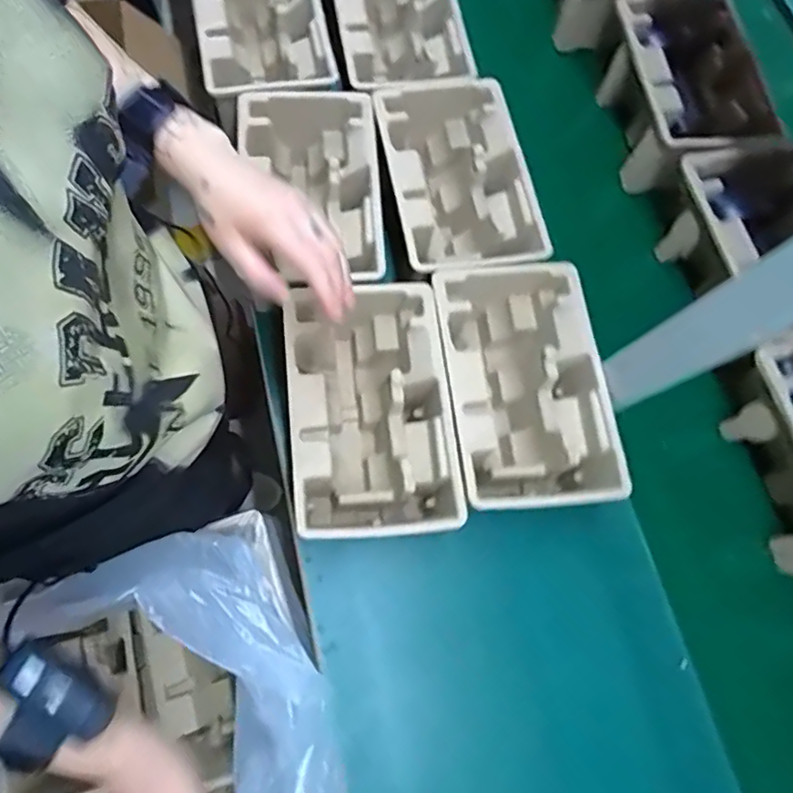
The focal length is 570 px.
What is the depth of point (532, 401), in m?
0.511
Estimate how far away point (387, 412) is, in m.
0.491
